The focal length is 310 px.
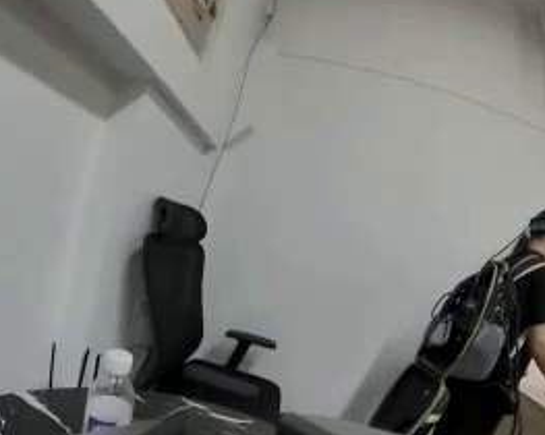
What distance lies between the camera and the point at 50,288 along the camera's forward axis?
0.770 meters

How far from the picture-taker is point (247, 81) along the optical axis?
162.9 centimetres

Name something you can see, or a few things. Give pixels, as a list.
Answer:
- backpack [504,332]

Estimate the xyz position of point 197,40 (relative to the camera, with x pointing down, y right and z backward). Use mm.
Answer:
(-686, -262, -1109)

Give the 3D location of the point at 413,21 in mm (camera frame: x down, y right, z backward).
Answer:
(-1106, 811, -1616)

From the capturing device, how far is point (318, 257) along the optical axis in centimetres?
151.9

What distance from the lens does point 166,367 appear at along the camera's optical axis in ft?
3.319

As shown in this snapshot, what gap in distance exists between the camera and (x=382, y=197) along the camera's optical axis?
1.530 m

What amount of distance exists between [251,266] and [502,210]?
1332 mm

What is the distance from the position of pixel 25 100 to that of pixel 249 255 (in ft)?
3.837

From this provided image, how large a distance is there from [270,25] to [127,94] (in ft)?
3.687

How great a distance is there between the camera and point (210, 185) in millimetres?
1586

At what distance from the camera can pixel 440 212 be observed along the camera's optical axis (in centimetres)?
150.8

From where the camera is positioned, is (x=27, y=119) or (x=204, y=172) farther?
(x=204, y=172)

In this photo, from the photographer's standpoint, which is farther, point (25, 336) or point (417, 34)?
point (417, 34)

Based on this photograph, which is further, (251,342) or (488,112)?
(488,112)

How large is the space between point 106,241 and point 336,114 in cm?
124.9

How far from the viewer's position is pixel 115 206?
34.27 inches
